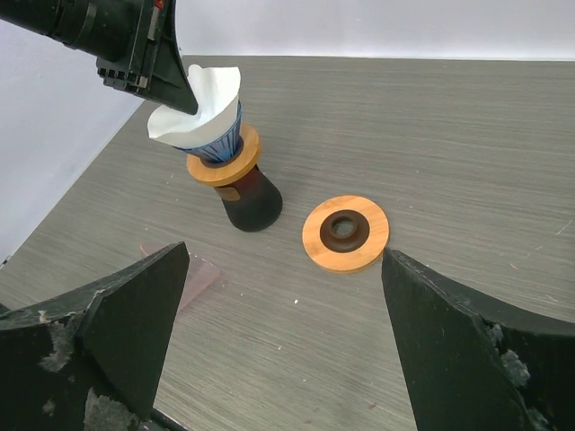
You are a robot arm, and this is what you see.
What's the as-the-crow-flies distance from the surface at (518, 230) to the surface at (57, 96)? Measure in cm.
89.0 cm.

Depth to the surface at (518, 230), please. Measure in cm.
43.0 cm.

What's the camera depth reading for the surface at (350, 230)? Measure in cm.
48.6 cm.

